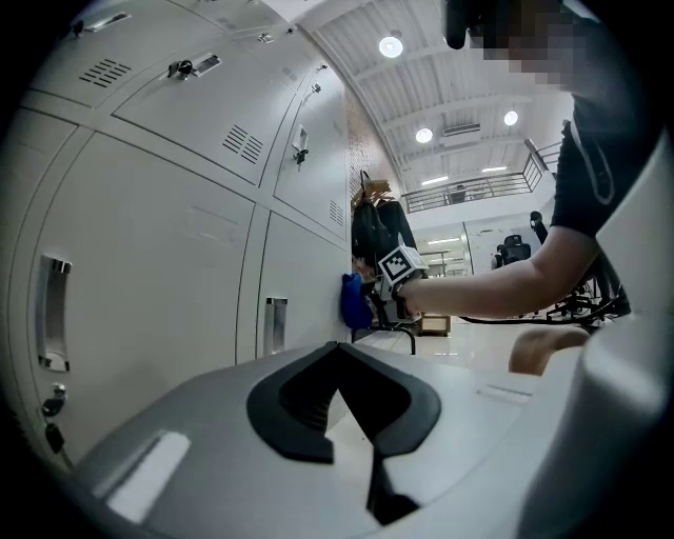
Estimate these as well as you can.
Comparing the point at (x=244, y=355) with the point at (x=255, y=150), the object at greater depth is the point at (x=255, y=150).
Of the point at (x=215, y=306) and the point at (x=288, y=234), the shallower in depth is the point at (x=215, y=306).
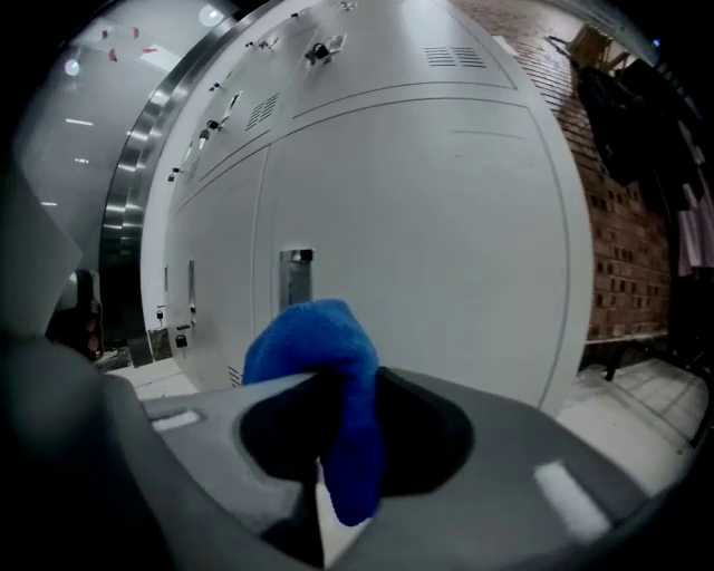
Comparing the point at (x=348, y=276) with the point at (x=287, y=225), the object at greater depth is the point at (x=287, y=225).
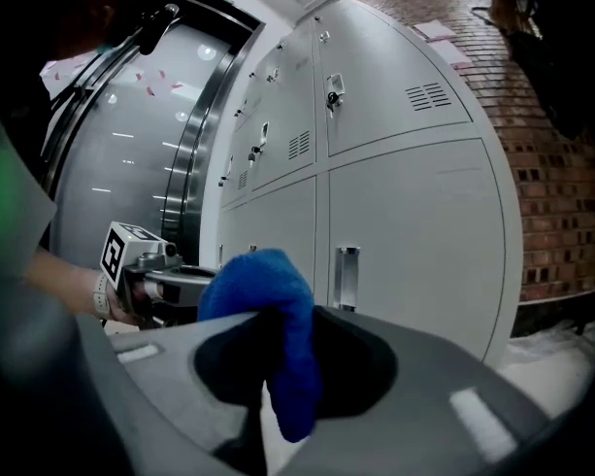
Comparing the point at (x=260, y=190) with the point at (x=320, y=193), the object at greater depth is the point at (x=260, y=190).
